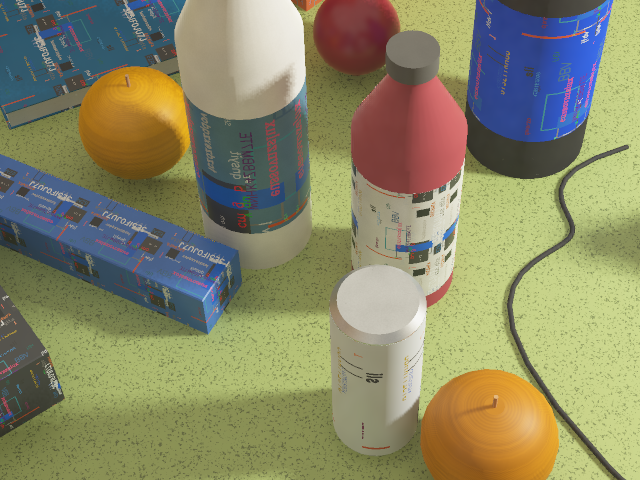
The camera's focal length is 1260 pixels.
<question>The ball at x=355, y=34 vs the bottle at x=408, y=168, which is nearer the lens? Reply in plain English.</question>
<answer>The bottle is nearer the lens.</answer>
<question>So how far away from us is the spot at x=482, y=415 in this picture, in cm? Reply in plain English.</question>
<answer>Roughly 70.8 centimeters.</answer>
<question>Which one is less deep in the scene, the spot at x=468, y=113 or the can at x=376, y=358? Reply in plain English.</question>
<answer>the can at x=376, y=358</answer>
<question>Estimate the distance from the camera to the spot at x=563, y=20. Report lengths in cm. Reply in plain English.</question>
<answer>78.7 centimeters from the camera.</answer>
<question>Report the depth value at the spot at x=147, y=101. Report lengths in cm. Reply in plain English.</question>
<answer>The depth is 86.4 centimeters.</answer>
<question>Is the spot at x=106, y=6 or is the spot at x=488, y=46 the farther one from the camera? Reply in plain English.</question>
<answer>Farther: the spot at x=106, y=6</answer>
